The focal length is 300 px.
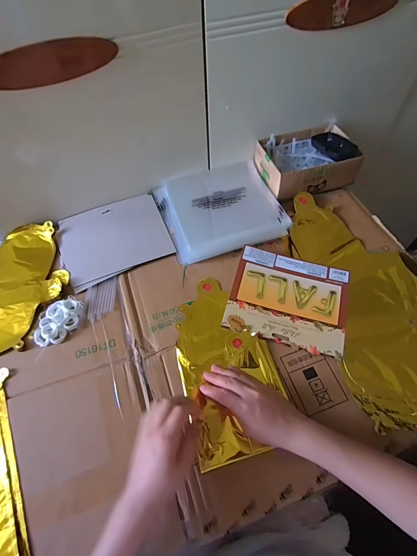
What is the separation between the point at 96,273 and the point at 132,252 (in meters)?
0.078

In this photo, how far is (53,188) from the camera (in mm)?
637

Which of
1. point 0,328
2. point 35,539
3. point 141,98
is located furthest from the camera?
point 141,98

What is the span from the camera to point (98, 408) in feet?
1.468

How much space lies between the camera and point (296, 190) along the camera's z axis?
0.619 metres

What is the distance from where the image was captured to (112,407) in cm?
44.6

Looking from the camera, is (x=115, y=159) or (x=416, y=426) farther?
(x=115, y=159)

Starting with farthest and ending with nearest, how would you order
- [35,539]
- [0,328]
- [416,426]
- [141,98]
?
[141,98]
[0,328]
[416,426]
[35,539]

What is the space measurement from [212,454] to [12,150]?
24.44 inches

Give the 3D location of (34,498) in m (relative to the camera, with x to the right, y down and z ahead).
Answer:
(-0.226, 0.286, 0.393)

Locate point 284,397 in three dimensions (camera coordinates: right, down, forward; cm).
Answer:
(11.2, 17.6, 44.7)

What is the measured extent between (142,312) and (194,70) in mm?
494

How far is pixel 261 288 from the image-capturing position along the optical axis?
527mm

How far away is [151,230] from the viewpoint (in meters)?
0.615

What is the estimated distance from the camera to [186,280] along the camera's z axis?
21.72 inches

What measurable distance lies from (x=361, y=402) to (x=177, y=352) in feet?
0.930

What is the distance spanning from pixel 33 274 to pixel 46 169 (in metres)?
0.216

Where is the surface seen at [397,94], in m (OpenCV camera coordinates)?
(0.430, -0.418, 0.689)

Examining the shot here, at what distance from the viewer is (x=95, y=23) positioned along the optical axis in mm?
943

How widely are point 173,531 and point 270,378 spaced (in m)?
0.230

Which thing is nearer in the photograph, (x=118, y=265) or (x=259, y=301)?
(x=259, y=301)

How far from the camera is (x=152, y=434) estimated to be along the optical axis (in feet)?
1.176

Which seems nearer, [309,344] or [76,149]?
[309,344]
